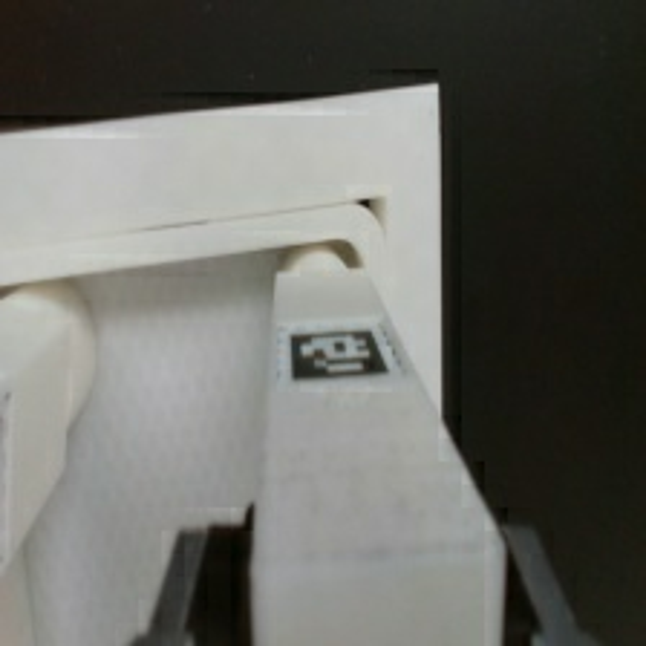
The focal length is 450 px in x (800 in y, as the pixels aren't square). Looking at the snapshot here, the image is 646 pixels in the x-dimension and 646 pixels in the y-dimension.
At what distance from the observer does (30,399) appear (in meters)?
0.13

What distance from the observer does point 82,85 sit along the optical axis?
0.561 feet

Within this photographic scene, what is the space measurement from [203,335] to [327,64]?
80 millimetres

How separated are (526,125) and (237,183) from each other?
0.13 metres

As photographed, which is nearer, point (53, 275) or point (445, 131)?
point (53, 275)

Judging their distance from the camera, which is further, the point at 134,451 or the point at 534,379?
the point at 534,379

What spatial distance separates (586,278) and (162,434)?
0.630 ft

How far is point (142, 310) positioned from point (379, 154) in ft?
0.33

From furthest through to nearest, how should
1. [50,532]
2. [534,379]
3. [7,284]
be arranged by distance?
[534,379] > [50,532] > [7,284]

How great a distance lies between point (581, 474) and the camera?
0.730 ft

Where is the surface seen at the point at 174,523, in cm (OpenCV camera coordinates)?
(-6.5, 4.9, 19.5)

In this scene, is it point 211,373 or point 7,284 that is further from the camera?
point 211,373

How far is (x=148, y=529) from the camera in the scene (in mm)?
193

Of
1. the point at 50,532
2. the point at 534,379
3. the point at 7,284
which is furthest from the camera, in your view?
the point at 534,379

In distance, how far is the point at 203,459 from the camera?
0.19m

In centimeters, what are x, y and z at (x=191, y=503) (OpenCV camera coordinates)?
(-5.8, 4.4, 19.5)

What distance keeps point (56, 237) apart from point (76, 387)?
3.2 centimetres

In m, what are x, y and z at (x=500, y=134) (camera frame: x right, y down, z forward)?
(0.074, -0.045, 0.196)

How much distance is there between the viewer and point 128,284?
0.18 metres

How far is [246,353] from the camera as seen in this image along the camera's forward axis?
0.624ft

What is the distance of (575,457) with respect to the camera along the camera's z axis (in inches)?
8.69

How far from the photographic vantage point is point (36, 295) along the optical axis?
157mm

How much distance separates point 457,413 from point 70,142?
165mm
